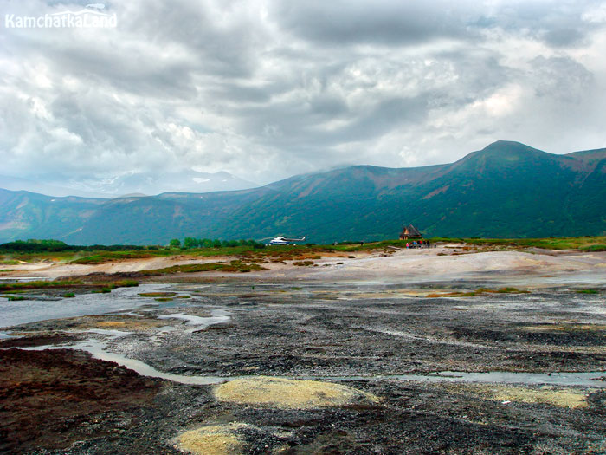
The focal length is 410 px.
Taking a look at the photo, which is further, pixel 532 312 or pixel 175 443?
pixel 532 312

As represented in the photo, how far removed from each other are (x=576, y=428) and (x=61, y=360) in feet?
57.0

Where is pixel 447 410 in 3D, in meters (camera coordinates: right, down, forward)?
(3.75, 4.75, 10.54)

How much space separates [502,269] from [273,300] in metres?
39.1

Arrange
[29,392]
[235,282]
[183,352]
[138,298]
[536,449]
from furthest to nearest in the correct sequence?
[235,282], [138,298], [183,352], [29,392], [536,449]

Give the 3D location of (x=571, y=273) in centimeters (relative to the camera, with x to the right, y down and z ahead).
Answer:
(3676, 627, 5544)

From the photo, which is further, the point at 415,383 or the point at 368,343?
the point at 368,343

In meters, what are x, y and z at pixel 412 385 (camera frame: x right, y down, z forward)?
(3.50, 5.03, 12.95)

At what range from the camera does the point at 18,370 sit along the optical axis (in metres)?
14.8

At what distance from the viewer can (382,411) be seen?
10641mm

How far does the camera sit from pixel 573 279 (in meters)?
48.6

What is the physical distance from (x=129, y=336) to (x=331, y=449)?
1670 cm

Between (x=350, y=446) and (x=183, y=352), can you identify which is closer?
(x=350, y=446)

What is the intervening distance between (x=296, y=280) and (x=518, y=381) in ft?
172

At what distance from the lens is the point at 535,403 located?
10953mm

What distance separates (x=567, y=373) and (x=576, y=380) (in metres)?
0.70

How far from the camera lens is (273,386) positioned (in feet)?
41.0

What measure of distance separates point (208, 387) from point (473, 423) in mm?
7755

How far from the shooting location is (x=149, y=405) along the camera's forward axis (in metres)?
11.4

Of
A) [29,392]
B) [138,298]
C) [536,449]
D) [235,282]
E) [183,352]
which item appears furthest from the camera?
[235,282]

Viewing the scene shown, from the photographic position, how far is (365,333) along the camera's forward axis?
70.3ft

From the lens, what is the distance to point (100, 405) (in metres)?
11.4

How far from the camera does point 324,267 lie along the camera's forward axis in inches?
3044
